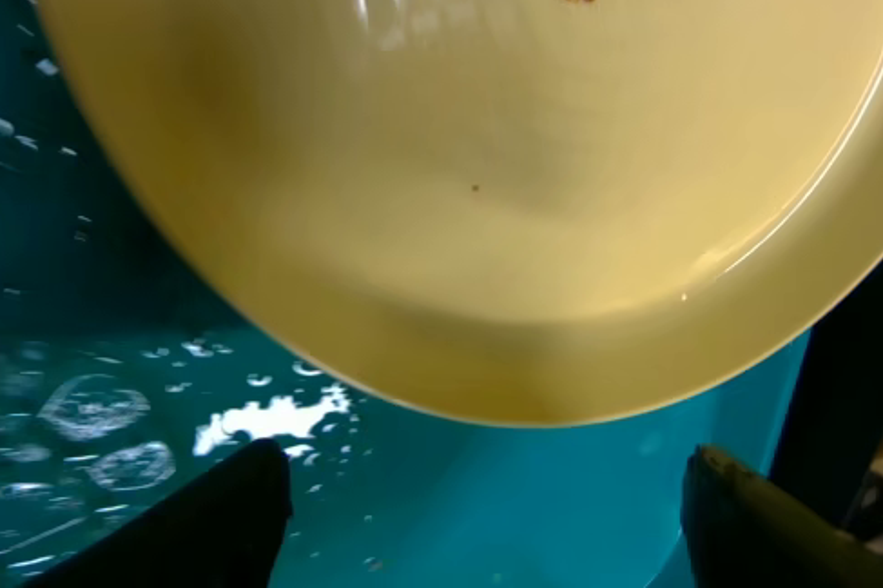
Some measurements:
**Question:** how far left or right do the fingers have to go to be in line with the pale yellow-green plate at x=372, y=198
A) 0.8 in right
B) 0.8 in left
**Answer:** B)

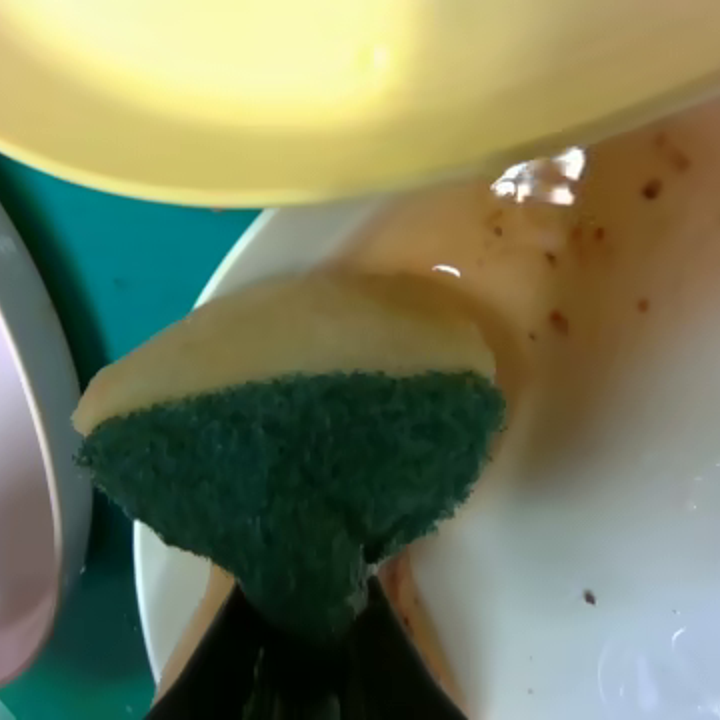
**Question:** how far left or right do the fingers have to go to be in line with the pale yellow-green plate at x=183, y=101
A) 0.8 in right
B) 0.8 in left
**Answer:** B)

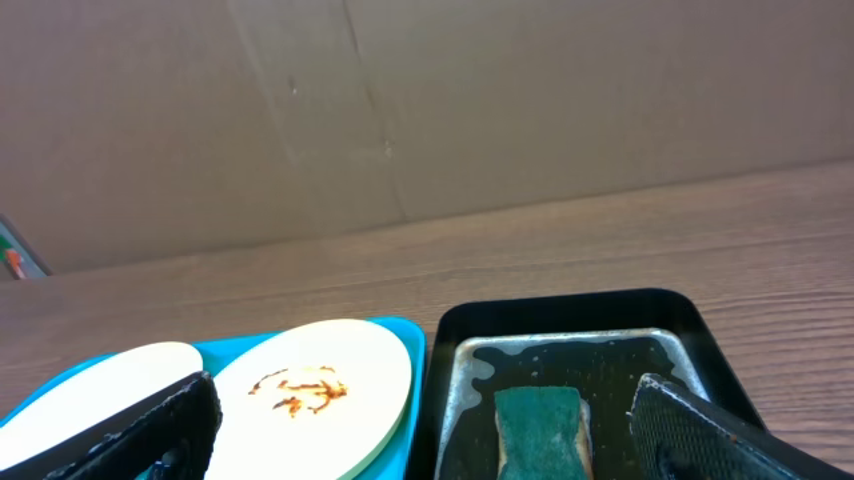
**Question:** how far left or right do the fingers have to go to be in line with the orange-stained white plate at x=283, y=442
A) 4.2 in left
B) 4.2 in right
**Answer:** A)

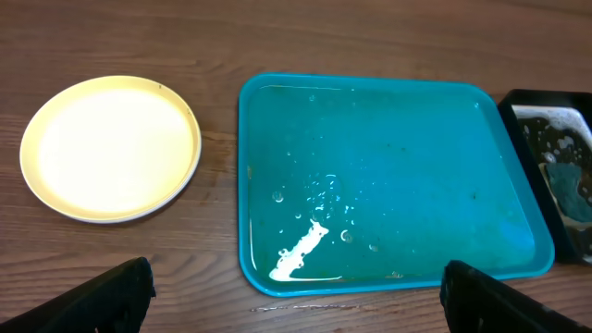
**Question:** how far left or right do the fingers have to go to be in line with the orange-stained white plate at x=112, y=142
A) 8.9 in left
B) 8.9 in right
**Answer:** A)

